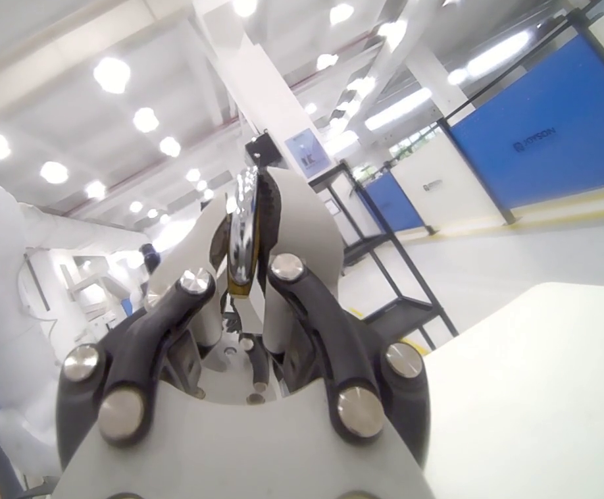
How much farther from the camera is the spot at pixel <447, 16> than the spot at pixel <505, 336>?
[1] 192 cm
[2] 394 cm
[2]
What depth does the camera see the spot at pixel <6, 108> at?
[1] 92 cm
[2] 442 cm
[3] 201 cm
[3]
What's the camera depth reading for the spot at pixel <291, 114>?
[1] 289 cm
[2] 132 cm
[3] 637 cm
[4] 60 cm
[1]
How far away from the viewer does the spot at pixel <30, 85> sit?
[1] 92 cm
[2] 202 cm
[2]
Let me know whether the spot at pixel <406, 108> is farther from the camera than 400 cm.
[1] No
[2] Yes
[2]
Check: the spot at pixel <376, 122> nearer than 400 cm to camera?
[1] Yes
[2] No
[2]
